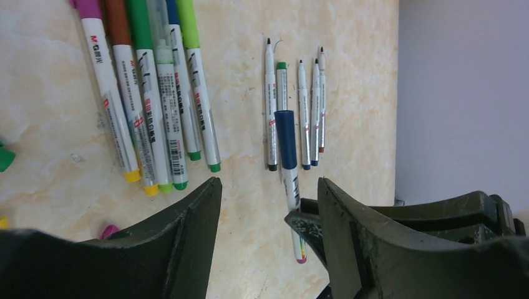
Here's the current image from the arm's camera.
teleop check: sideways distance from claw to the light green cap near (188, 25)?
=> 5.9cm to the left
Based on this wrist cam shot, is the pen near (107, 88) left of where the TCP is now?
=> yes
L/R offset to the yellow cap near (133, 177) from the tips?
=> 9.0cm to the left
Tell me the distance from the viewpoint to the pen near (107, 88).
=> about 16.0cm
Guess how far the light green cap near (188, 25) is from the lens.
=> about 19.5cm
How far ahead of your fingertips is the yellow cap near (133, 177), counting only the way the gripper faces?
=> about 1.8cm
